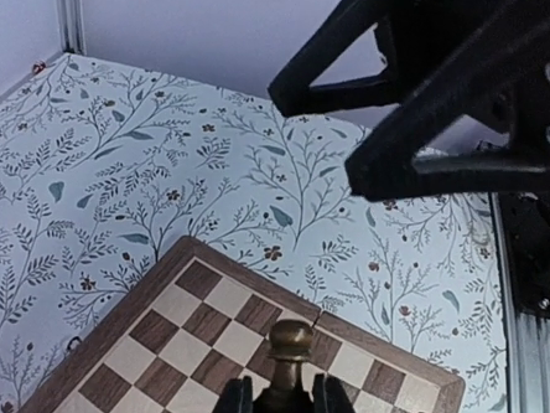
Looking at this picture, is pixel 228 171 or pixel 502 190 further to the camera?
pixel 228 171

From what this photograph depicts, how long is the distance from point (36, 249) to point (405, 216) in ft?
1.32

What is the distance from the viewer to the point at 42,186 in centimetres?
42.7

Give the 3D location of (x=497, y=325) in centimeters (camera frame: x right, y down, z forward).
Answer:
(23.0, 12.7, 38.8)

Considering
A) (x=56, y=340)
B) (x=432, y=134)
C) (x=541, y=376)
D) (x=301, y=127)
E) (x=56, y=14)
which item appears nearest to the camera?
(x=432, y=134)

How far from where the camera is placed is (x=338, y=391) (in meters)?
0.09

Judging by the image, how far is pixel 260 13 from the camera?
0.57 m

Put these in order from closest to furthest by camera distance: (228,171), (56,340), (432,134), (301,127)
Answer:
(432,134) → (56,340) → (228,171) → (301,127)

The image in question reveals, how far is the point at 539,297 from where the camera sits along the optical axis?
40.6 centimetres

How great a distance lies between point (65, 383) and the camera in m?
0.27

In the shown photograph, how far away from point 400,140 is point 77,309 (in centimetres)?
33.4

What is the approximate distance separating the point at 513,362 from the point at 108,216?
1.438 ft

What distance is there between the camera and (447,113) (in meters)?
0.10

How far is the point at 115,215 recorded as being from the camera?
1.374 feet

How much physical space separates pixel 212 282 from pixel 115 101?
1.096 ft

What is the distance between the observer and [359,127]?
1.932ft

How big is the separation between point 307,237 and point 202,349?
17.3 centimetres

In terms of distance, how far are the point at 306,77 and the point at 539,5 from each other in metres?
0.09

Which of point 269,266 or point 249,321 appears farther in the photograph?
point 269,266

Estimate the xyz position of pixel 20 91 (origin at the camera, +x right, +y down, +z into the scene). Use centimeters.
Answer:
(-38.5, -16.8, 54.1)

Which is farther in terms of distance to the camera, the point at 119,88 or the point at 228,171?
the point at 119,88

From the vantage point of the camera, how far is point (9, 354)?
29.7cm

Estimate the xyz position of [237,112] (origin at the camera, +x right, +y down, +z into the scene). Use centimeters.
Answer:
(-5.2, -12.9, 56.9)
